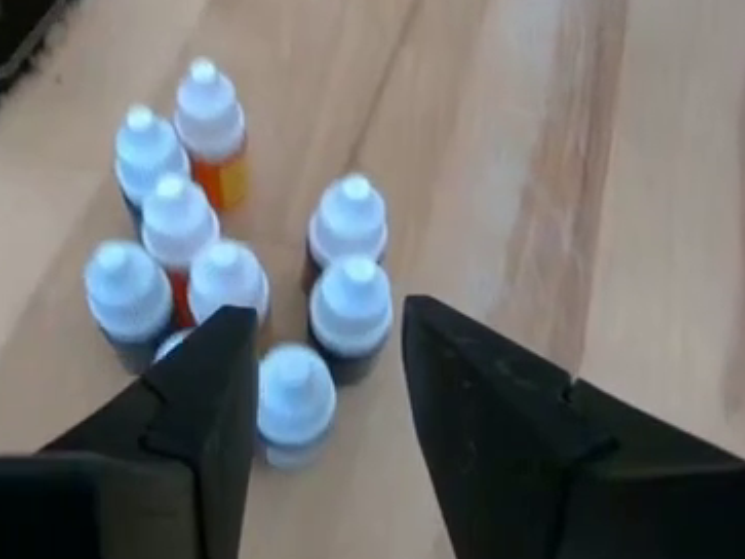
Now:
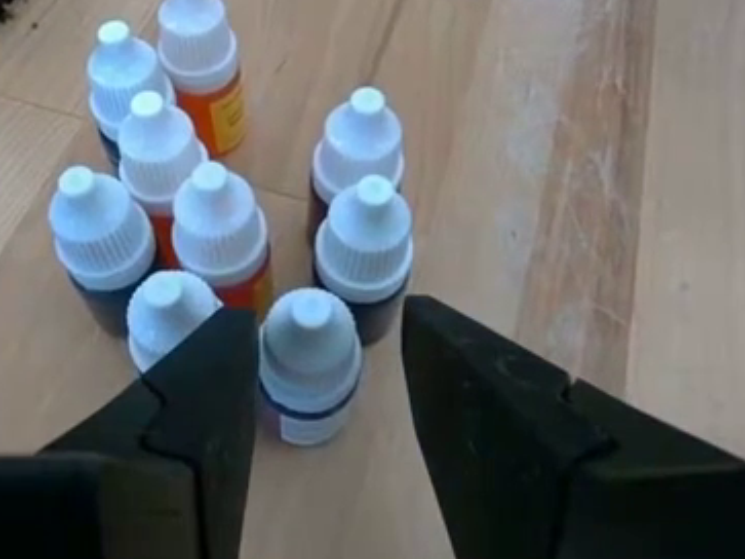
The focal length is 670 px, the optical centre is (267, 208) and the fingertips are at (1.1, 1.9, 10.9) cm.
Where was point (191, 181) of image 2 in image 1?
[208, 256]
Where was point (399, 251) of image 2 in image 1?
[379, 317]
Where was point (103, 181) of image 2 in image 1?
[133, 256]
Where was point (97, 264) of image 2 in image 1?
[125, 320]
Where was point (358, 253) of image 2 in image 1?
[344, 318]
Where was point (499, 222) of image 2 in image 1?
[470, 271]
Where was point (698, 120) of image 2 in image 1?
[650, 181]
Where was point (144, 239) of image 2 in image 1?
[164, 296]
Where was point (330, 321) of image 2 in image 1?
[310, 378]
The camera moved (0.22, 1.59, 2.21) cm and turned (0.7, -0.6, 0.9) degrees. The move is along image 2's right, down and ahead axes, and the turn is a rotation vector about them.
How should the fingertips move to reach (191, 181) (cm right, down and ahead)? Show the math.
Same point in image 1: (208, 256)
Lens distortion: small
Without the rotation = (208, 256) rotated by (-0.7, 0.6, -0.9) degrees = (216, 265)
Parallax in y = 265 - 181 = 84 px
Pixels from centre = 265 - 208 = 57 px
Depth = (focal length × move down - pixels from centre × move ahead) / parallax = (670 × 1.59 - 57 × 2.21) / 84 = (1065.3 - 125.97) / 84 = 939.33 / 84 = 11.2 cm
Right of the camera = (x - centre x) × depth / focal length = (191 - 267) × 11.2 / 670 = -1.3 cm
Down from the camera = (y - centre y) × depth / focal length = (181 - 208) × 11.2 / 670 = -0.5 cm
From the fingertips = (right, down, depth) - fingertips = (-1.3, -0.5, 11.2) - (1.1, 1.9, 10.9) = (-2.4, -2.4, 0.3) cm
Between the fingers? no
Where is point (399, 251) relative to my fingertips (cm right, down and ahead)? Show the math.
Same point in image 1: (379, 317)
Lens distortion: small
Without the rotation = (379, 317) rotated by (-0.7, 0.6, -0.9) degrees = (388, 324)
Parallax in y = 324 - 251 = 73 px
Pixels from centre = 324 - 208 = 116 px
Depth = (focal length × move down - pixels from centre × move ahead) / parallax = (670 × 1.59 - 116 × 2.21) / 73 = (1065.3 - 256.36) / 73 = 808.94 / 73 = 11.1 cm
Right of the camera = (x - centre x) × depth / focal length = (399 - 267) × 11.1 / 670 = 2.2 cm
Down from the camera = (y - centre y) × depth / focal length = (251 - 208) × 11.1 / 670 = 0.7 cm
From the fingertips = (right, down, depth) - fingertips = (2.2, 0.7, 11.1) - (1.1, 1.9, 10.9) = (1.1, -1.2, 0.2) cm
Between the fingers? maybe
